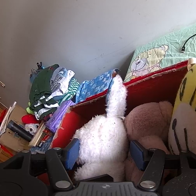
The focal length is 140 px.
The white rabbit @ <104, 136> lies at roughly 12.7 cm from the camera.
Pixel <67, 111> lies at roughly 28.7 cm from the camera.
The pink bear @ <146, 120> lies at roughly 15.0 cm from the camera.
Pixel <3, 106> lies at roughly 212.4 cm from the camera.
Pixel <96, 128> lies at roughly 13.4 cm from the camera.
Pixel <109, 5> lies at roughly 48.4 cm from the camera.
